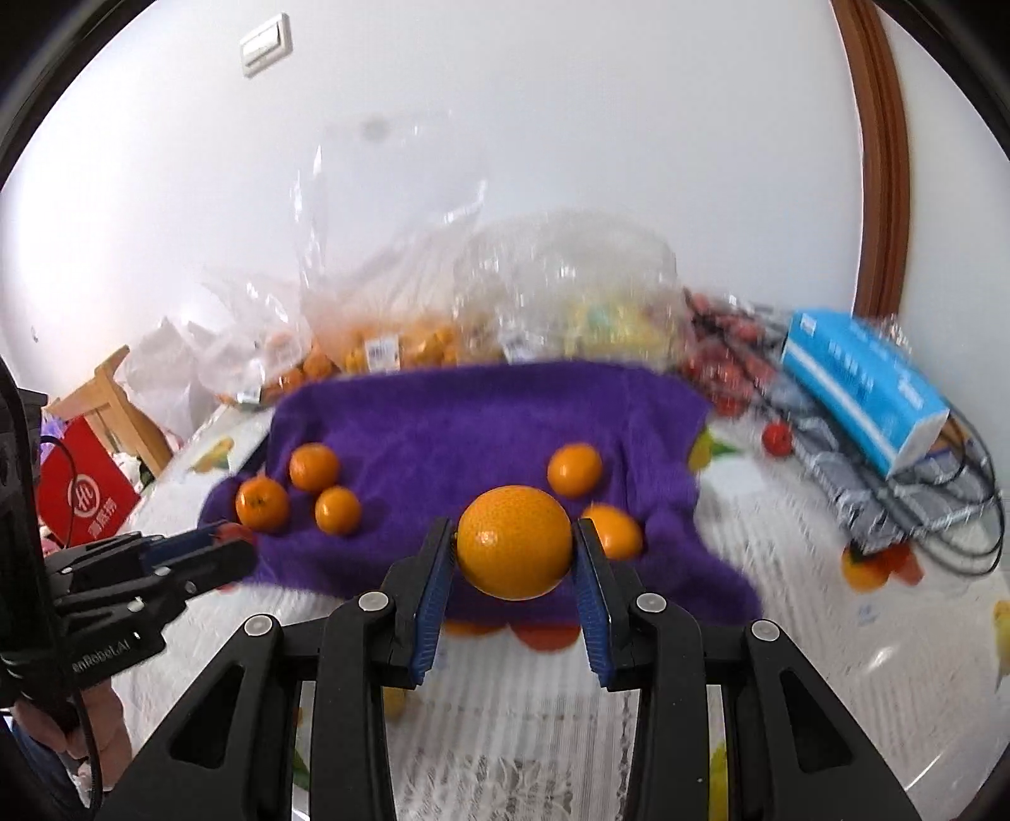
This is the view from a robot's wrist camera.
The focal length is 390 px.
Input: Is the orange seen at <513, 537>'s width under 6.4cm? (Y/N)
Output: Y
